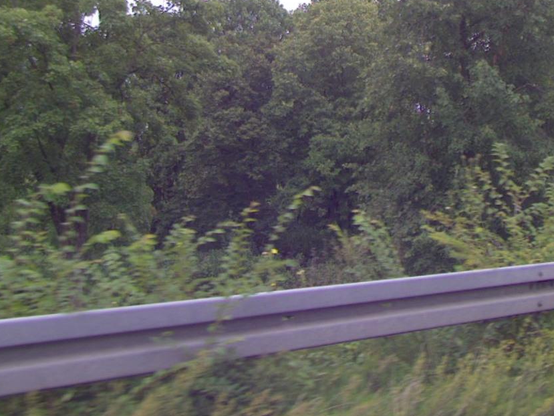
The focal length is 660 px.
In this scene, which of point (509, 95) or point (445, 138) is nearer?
point (509, 95)

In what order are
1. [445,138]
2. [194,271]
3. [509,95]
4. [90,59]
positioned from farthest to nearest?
[194,271] → [90,59] → [445,138] → [509,95]

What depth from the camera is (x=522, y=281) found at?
4.46 metres

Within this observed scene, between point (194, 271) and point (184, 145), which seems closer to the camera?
point (194, 271)

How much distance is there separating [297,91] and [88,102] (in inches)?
730

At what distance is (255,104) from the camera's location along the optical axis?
33.7m

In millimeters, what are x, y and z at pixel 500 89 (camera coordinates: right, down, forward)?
(3376, -1710, 9829)

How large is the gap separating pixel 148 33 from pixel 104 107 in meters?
6.88

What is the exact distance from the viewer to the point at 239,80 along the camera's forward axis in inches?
1289

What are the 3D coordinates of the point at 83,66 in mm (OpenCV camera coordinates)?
(-4886, -3425, 16363)

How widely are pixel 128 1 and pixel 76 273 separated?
23.9ft

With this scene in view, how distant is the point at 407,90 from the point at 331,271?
792 cm

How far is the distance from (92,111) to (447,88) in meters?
8.31

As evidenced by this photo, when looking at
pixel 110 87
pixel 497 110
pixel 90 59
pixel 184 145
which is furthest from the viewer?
pixel 184 145

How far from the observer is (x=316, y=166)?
112ft

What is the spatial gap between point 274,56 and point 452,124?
2412 cm

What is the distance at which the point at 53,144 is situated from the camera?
54.5 feet

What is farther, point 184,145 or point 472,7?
point 184,145

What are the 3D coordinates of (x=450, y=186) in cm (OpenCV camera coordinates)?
(284, -34, 1075)

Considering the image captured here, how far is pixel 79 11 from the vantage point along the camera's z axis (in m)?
17.7

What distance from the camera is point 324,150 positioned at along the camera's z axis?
3160cm

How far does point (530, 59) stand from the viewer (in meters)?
11.1

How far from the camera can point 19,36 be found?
1485 centimetres
